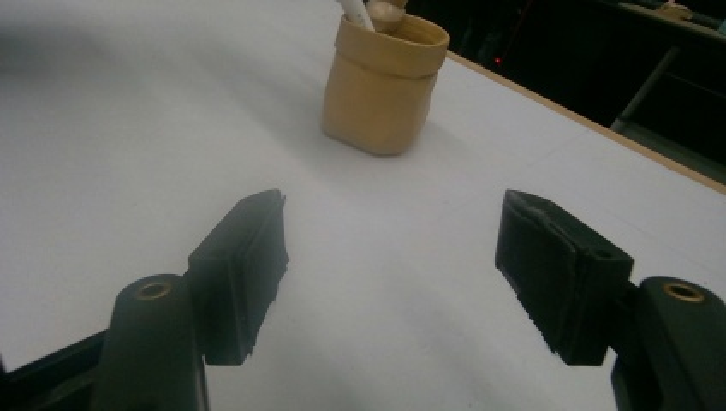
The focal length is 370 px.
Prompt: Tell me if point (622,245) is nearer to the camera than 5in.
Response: No.

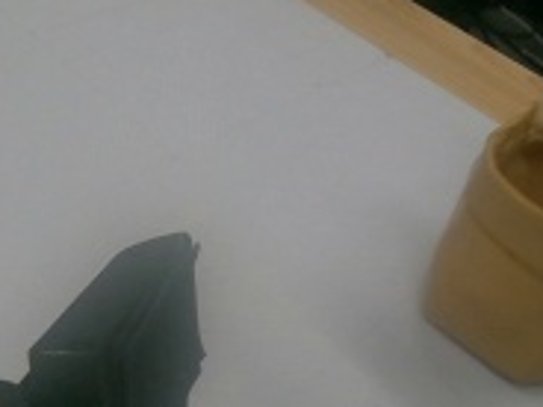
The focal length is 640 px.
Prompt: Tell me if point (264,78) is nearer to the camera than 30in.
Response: Yes.

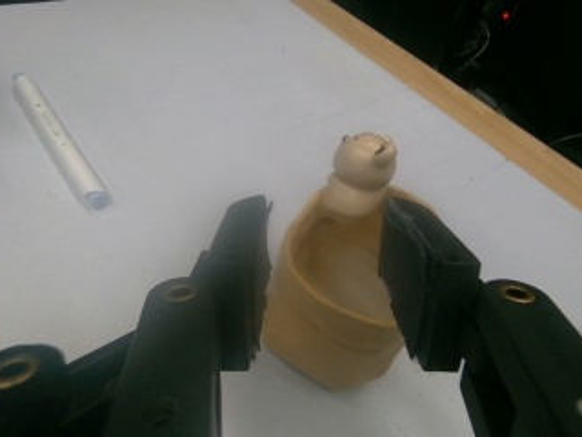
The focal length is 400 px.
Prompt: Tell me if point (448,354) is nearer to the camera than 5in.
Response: Yes.

